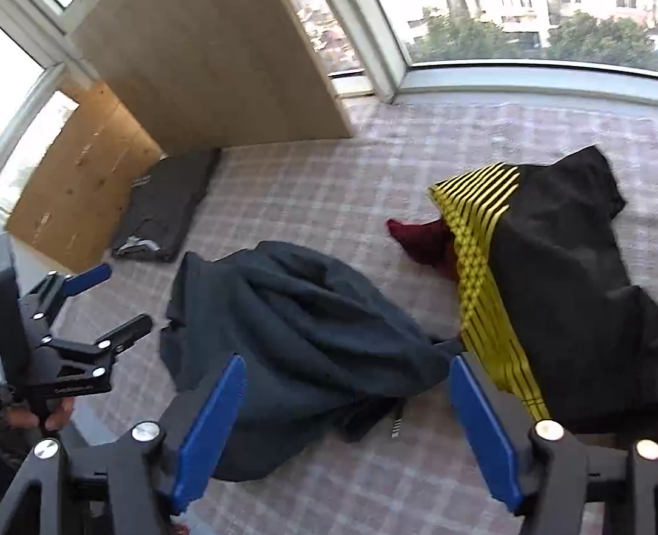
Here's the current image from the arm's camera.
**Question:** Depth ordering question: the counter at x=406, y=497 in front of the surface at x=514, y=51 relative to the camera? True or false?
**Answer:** True.

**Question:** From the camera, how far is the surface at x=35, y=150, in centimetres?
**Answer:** The distance from the camera to the surface at x=35, y=150 is 70.2 cm.

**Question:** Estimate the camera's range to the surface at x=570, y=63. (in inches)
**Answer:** The z-distance from the camera to the surface at x=570, y=63 is 15.0 in.

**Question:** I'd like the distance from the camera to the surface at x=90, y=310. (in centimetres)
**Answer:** The surface at x=90, y=310 appears at a camera distance of 73.2 cm.

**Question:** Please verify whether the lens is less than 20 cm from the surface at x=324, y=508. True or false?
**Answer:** False.

